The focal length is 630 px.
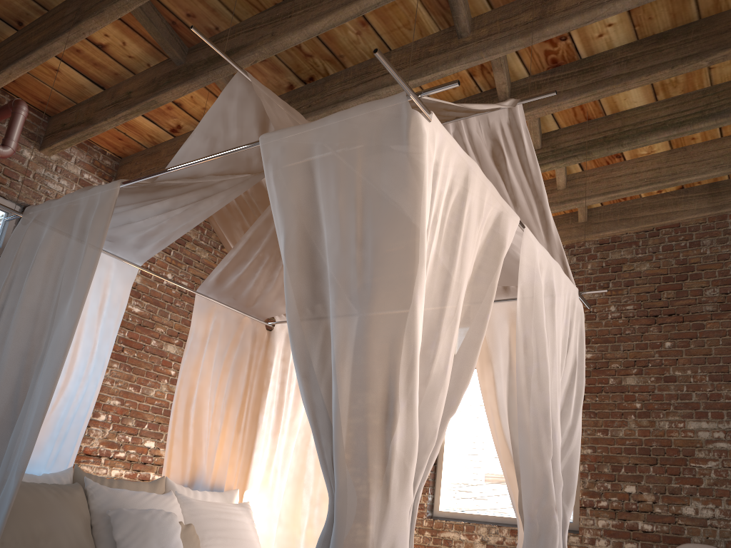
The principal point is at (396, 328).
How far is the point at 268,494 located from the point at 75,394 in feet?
4.65

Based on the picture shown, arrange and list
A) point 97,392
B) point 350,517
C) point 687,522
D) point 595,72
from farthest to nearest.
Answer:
point 687,522 → point 595,72 → point 97,392 → point 350,517

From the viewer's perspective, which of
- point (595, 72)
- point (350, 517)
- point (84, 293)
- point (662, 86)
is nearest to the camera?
point (350, 517)

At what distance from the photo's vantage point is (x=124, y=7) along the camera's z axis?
3.19m

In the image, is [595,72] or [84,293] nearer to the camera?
[84,293]

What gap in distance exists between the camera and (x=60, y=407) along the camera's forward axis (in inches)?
124

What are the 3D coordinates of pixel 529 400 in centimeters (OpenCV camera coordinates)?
(58, 31, 274)

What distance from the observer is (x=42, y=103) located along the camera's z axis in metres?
4.41

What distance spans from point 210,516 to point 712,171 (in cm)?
394

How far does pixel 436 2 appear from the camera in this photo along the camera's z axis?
3.39m

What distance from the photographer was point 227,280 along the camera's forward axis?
3.99 m

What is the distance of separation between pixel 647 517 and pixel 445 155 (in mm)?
3449

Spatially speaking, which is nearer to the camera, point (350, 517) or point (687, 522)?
point (350, 517)

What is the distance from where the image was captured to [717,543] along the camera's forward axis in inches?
165

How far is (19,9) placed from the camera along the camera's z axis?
3.61m

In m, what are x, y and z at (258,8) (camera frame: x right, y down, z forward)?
(-0.78, -1.78, 3.50)

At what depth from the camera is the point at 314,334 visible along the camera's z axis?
1961 millimetres

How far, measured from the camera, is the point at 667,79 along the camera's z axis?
3.84 m

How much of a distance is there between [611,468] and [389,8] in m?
3.47

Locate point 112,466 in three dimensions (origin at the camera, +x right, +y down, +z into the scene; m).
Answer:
(-2.17, 1.05, 4.81)

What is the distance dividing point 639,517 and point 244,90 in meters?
3.80

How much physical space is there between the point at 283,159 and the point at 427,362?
2.85 ft
